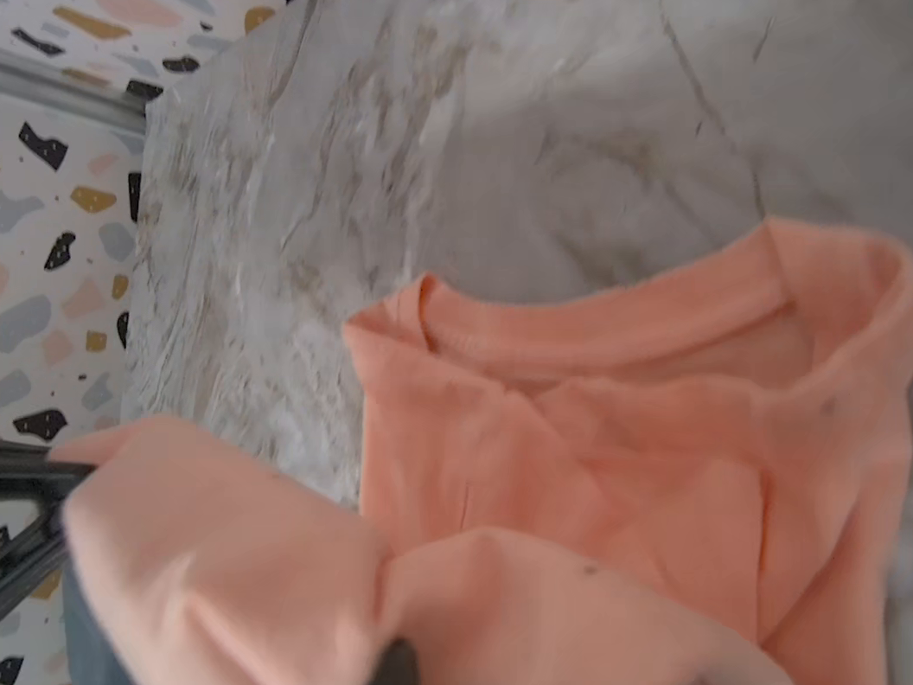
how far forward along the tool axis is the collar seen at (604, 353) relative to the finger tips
118 mm
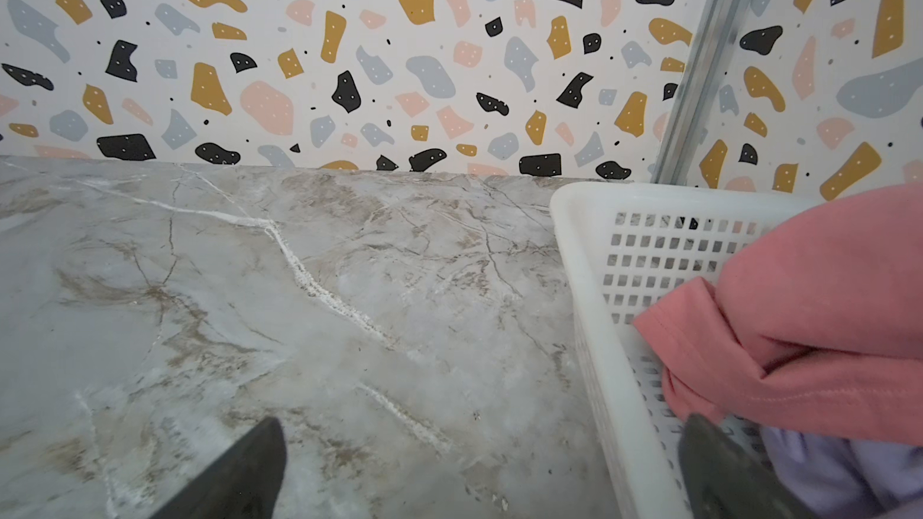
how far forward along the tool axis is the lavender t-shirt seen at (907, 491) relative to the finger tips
34 mm
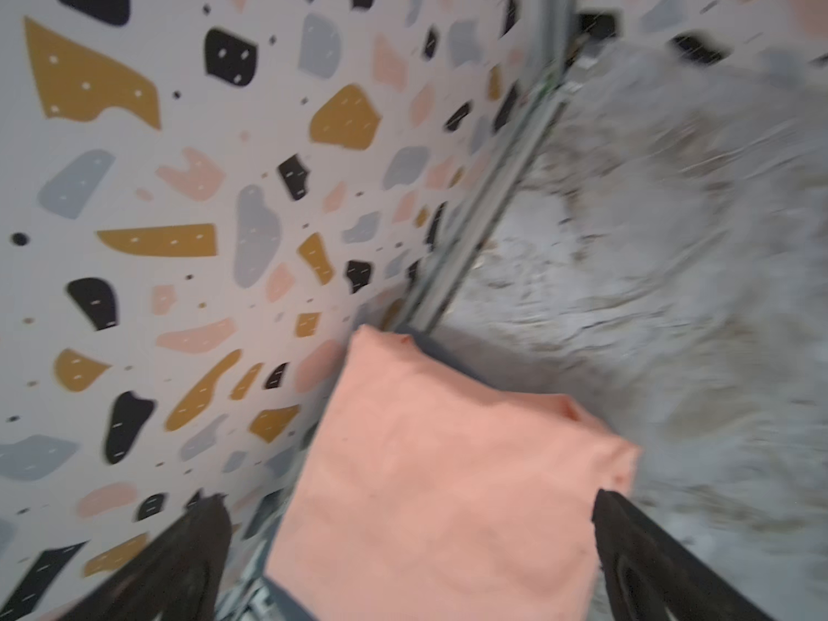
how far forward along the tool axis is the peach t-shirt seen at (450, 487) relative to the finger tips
124 mm
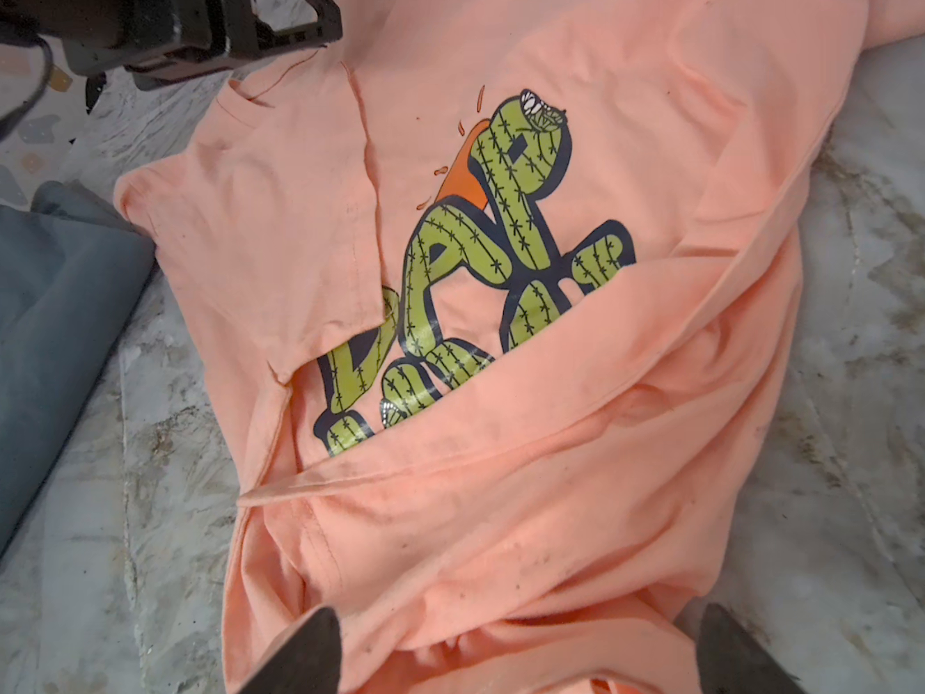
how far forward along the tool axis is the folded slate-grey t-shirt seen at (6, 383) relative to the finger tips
224 mm
